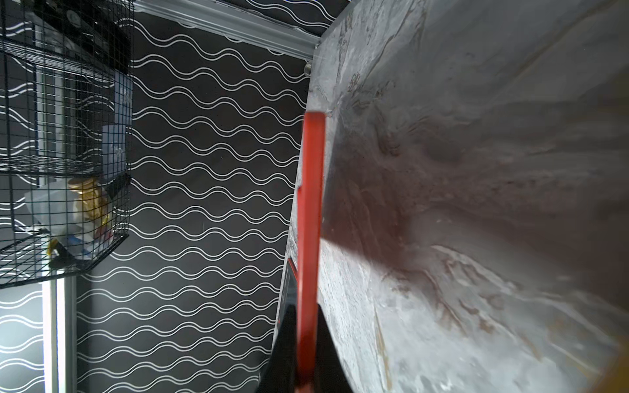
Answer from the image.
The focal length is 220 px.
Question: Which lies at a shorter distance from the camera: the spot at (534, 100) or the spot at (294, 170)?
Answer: spot at (534, 100)

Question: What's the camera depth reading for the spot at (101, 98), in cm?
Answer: 36.8

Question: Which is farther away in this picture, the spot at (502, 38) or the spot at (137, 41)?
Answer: spot at (137, 41)

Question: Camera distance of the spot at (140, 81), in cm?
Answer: 37.6

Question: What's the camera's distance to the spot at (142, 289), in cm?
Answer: 44.3

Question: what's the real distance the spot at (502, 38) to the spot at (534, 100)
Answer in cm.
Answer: 3.5

